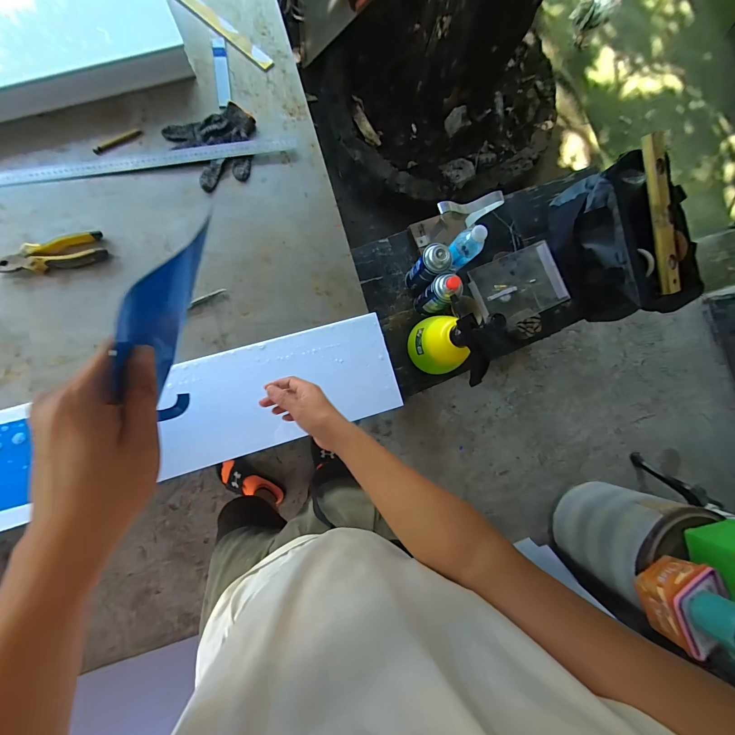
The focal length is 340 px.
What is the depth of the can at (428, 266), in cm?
82.9
